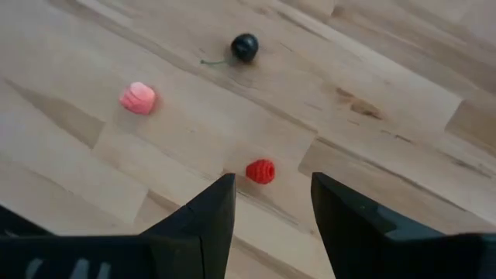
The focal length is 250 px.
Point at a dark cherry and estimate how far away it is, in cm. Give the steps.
Location: (243, 45)
Opposite edges: (238, 58), (250, 34)
Span in the image = sqrt((250 - 238)^2 + (58 - 34)^2) = 27 px
True span: about 2.4 cm
Depth = focal length * true span / span in the image = 250 * 2.4 / 27 = 22.2 cm
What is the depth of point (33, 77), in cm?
25.4
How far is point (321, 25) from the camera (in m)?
0.233
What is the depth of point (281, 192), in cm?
24.7
